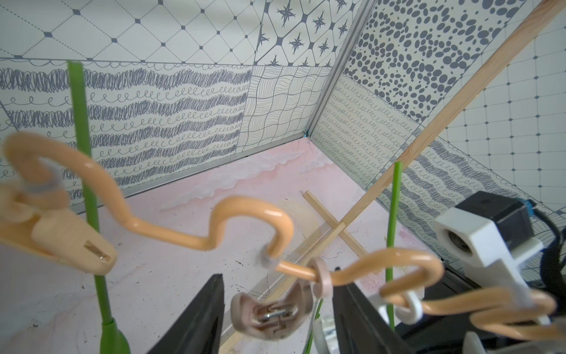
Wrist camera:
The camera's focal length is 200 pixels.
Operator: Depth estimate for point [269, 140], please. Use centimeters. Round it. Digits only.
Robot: 76
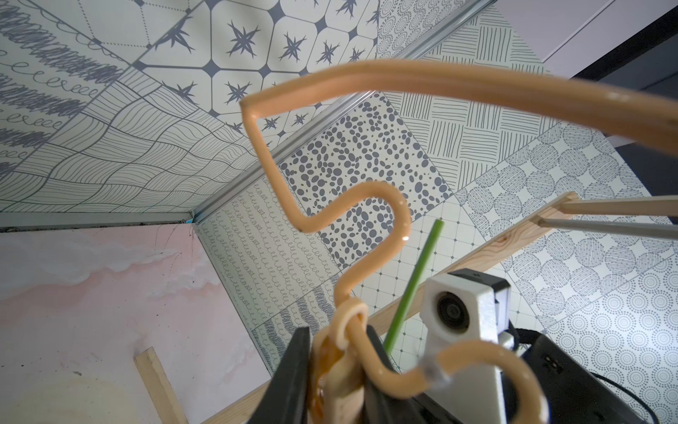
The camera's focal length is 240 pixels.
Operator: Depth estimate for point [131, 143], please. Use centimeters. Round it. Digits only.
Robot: 35
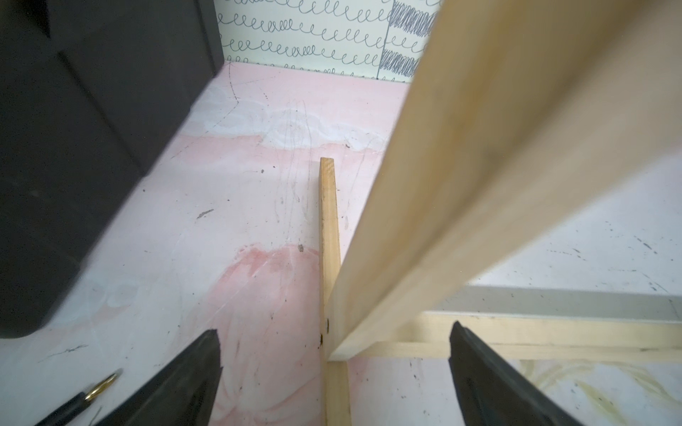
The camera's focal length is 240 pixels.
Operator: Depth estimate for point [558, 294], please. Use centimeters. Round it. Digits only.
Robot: 19
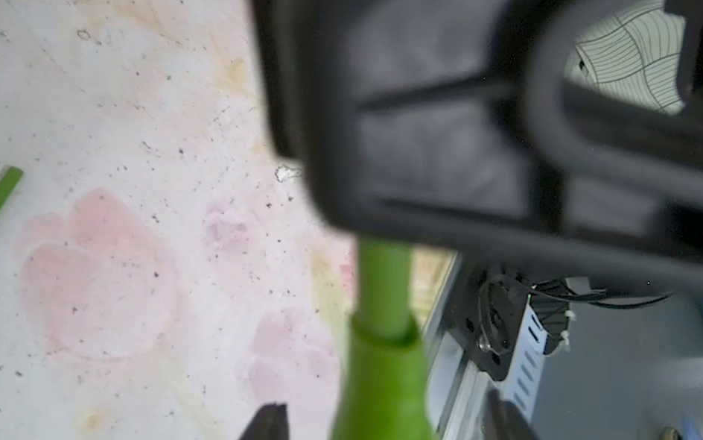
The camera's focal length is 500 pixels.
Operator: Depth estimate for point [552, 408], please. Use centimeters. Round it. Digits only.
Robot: 42
